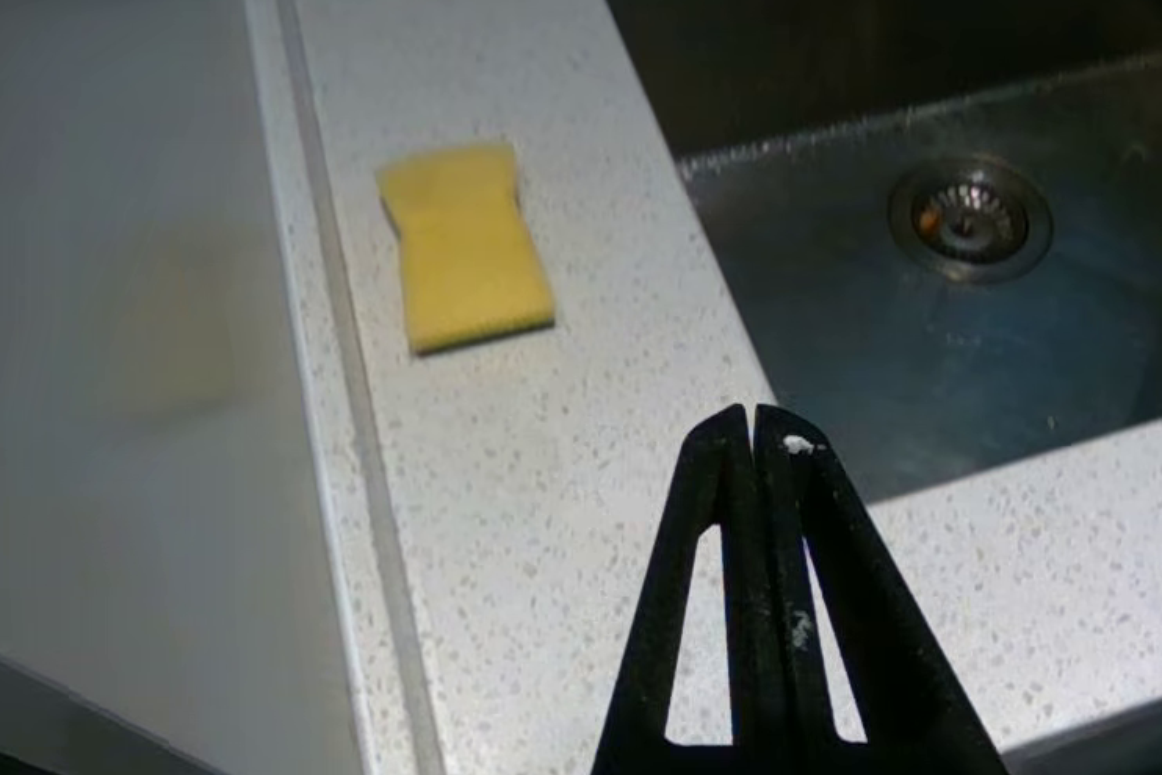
The estimated width of the sponge is 52 mm.
When the sponge and the drain are compared by distance to the camera, the closer is the sponge.
The real-world width of the drain is close to 114 mm.
